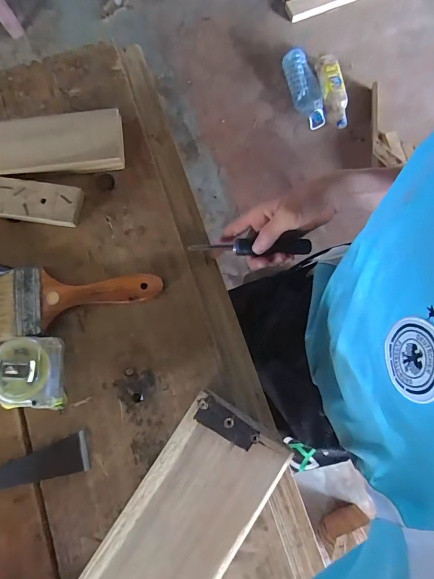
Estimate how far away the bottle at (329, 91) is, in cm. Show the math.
Endpoints: (325, 54), (341, 128)
True size ≈ 28.0 cm
Size in the image = √((341 − 325)² + (128 − 54)²) = 76 px
Focal length ≈ 340 px
Distance = focal length × true size / size in the image = 340 × 28.0 / 76 = 125.3 cm
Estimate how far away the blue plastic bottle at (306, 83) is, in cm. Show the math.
Endpoints: (292, 49), (317, 129)
True size ≈ 31.2 cm
Size in the image = √((317 − 292)² + (129 − 49)²) = 84 px
Distance = focal length × true size / size in the image = 340 × 31.2 / 84 = 126.3 cm
